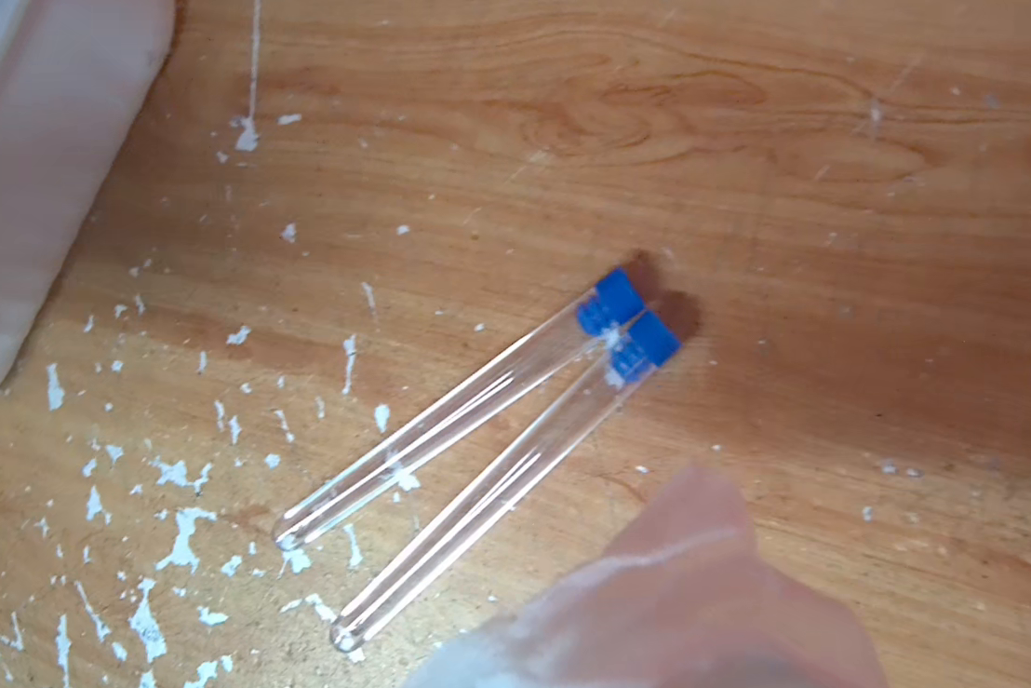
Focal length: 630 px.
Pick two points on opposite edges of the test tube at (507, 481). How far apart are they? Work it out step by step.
True size ≈ 16.6 cm
Opposite edges: (338, 647), (665, 327)
Size in pixels = √((665 − 338)² + (647 − 327)²) = 458 px
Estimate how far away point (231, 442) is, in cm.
25.6
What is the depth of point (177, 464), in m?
0.264
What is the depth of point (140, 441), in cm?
27.0
